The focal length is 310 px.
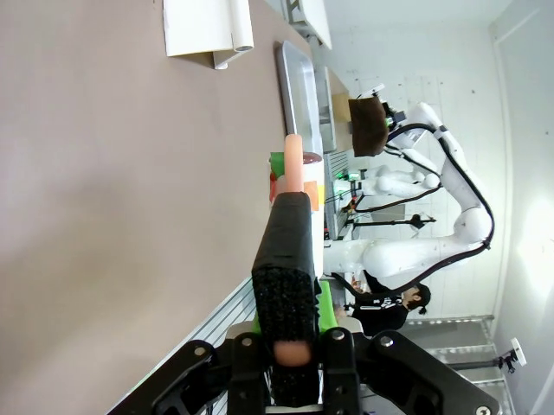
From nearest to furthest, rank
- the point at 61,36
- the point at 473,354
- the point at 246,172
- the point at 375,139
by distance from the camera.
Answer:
the point at 61,36, the point at 246,172, the point at 375,139, the point at 473,354

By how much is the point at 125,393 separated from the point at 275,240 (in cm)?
27.4

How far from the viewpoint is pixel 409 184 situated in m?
2.14

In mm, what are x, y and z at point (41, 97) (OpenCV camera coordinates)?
(-196, -103, 186)

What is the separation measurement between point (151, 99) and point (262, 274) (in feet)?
1.01

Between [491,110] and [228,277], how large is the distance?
433.1 centimetres

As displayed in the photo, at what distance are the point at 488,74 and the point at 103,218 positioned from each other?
15.030 ft

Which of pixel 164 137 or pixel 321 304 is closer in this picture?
pixel 321 304

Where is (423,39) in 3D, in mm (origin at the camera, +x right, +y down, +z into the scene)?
(1873, -2460, 3374)

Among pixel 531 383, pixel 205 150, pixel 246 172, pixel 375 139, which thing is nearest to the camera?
pixel 205 150

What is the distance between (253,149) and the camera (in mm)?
577

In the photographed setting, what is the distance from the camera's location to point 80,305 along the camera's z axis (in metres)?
0.23

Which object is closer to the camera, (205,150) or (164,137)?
(164,137)

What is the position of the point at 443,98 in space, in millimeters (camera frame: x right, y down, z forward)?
(2113, -1657, 3523)

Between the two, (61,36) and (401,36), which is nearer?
(61,36)

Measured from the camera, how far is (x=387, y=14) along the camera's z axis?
328.2 cm

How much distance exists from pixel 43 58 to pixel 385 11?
4.28 m

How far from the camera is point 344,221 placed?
266.0cm

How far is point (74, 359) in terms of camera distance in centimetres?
21.2

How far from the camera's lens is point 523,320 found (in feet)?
9.75

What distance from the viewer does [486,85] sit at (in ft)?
10.66

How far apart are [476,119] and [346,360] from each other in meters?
4.43

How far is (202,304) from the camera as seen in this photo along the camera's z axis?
411 millimetres
